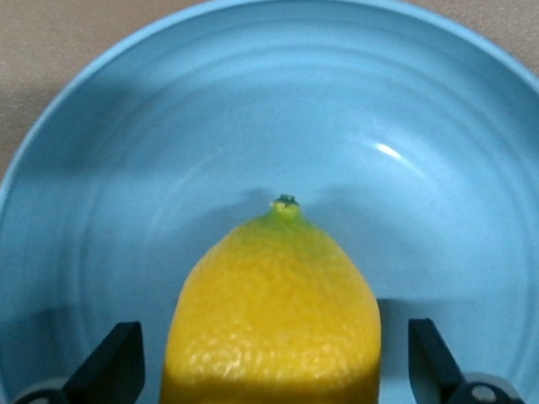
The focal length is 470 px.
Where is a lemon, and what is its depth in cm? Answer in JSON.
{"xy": [273, 354], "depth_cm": 10.9}
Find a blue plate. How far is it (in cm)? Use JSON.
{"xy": [410, 136], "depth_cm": 15.0}
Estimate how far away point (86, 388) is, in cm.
11.4
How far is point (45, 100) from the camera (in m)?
0.161
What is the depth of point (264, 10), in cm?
13.2
